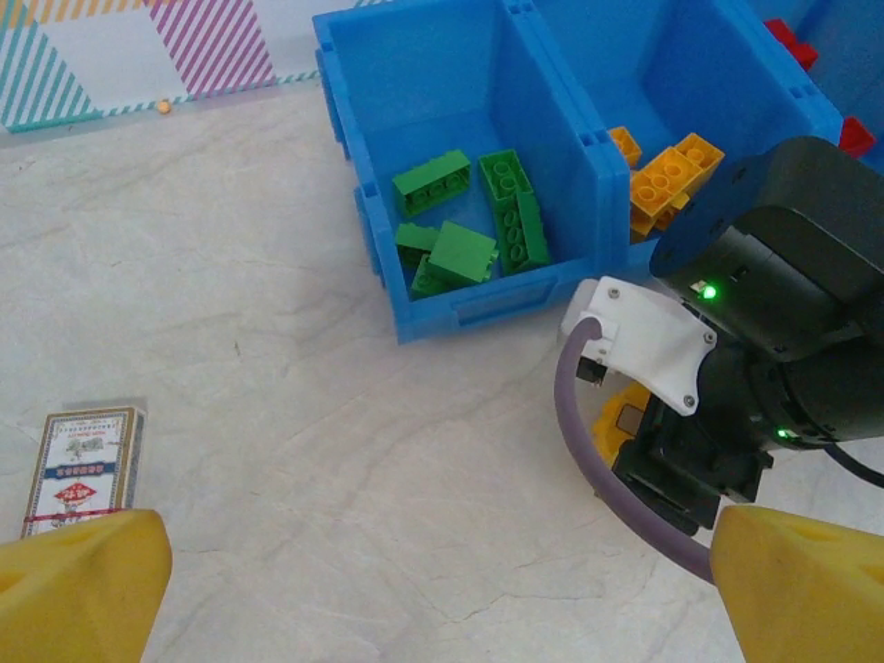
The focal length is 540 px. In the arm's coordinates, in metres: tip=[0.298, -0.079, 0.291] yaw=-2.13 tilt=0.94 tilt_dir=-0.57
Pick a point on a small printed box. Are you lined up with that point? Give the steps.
Small printed box: at (90, 448)
Spot straight below the gripper: (434, 598)
Gap right in the image ≈ -0.227 m
Gap up in the image ≈ 0.089 m
Image right, in the arm's axes = (cos(yaw), sin(yaw)) = (cos(-2.13), sin(-2.13)) = (-0.531, -0.848)
Image up, in the arm's axes = (-sin(yaw), cos(yaw)) = (0.848, -0.531)
Move = gap right × image right + gap up × image up = -0.227 × (-0.531, -0.848) + 0.089 × (0.848, -0.531) = (0.196, 0.145) m
New position = tip + move = (0.298, -0.079) + (0.196, 0.145) = (0.494, 0.066) m
Length of the move = √(0.196² + 0.145²) = 0.244 m
Lined up (within 0.02 m)? 0.244 ≥ 0.02, so no
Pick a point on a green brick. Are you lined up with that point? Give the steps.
Green brick: at (434, 183)
Spot straight below the gripper: (434, 598)
Gap right in the image ≈ 0.003 m
Gap up in the image ≈ 0.299 m
Image right, in the arm's axes = (cos(yaw), sin(yaw)) = (cos(-2.13), sin(-2.13)) = (-0.531, -0.848)
Image up, in the arm's axes = (-sin(yaw), cos(yaw)) = (0.848, -0.531)
Move = gap right × image right + gap up × image up = 0.003 × (-0.531, -0.848) + 0.299 × (0.848, -0.531) = (0.252, -0.161) m
New position = tip + move = (0.298, -0.079) + (0.252, -0.161) = (0.550, -0.240) m
Length of the move = √(0.252² + (-0.161)²) = 0.299 m
Lined up (within 0.02 m)? 0.299 ≥ 0.02, so no
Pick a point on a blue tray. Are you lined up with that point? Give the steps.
Blue tray: at (428, 79)
Spot straight below the gripper: (434, 598)
Gap right in the image ≈ -0.001 m
Gap up in the image ≈ 0.383 m
Image right, in the arm's axes = (cos(yaw), sin(yaw)) = (cos(-2.13), sin(-2.13)) = (-0.531, -0.848)
Image up, in the arm's axes = (-sin(yaw), cos(yaw)) = (0.848, -0.531)
Move = gap right × image right + gap up × image up = -0.001 × (-0.531, -0.848) + 0.383 × (0.848, -0.531) = (0.325, -0.203) m
New position = tip + move = (0.298, -0.079) + (0.325, -0.203) = (0.623, -0.282) m
Length of the move = √(0.325² + (-0.203)²) = 0.383 m
Lined up (within 0.02 m)? 0.383 ≥ 0.02, so no
